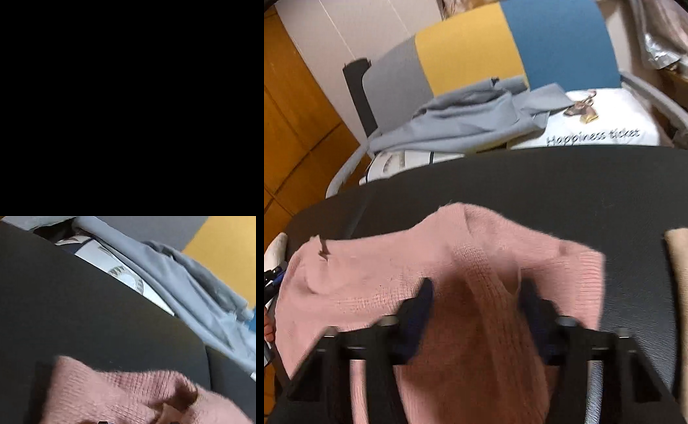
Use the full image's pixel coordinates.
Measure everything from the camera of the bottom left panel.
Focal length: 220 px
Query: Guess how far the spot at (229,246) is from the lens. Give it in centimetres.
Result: About 76.5 cm.
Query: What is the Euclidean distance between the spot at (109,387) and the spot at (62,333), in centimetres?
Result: About 7.9 cm.
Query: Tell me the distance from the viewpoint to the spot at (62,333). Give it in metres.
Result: About 0.206 m.
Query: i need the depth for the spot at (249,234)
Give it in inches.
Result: About 29.4 in.
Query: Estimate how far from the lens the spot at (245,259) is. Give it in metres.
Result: About 0.772 m.
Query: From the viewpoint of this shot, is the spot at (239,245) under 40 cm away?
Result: No.
